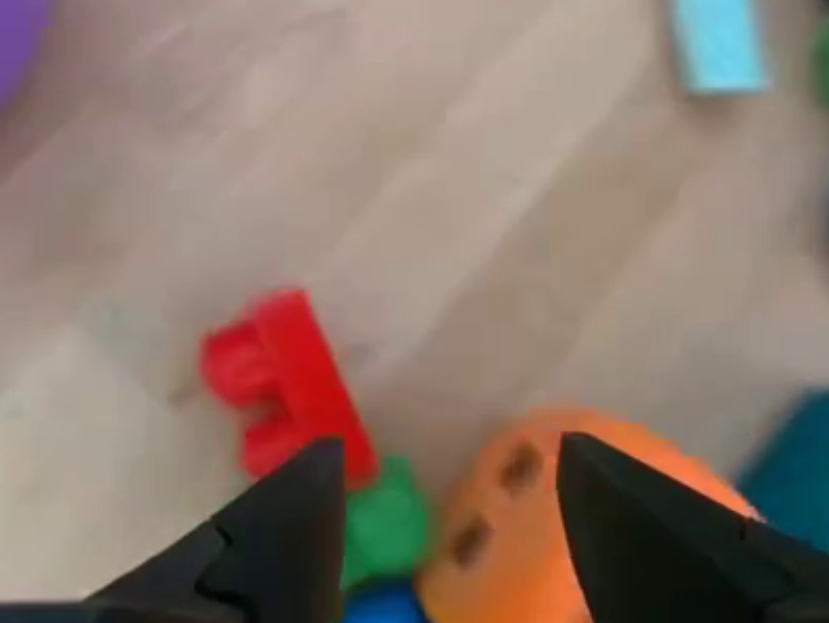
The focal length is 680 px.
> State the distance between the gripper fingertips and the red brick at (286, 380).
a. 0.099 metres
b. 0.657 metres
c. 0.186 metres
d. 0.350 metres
a.
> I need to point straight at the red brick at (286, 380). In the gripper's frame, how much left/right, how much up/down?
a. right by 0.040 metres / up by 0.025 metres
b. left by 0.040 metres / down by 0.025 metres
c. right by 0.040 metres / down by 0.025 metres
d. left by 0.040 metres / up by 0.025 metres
b.
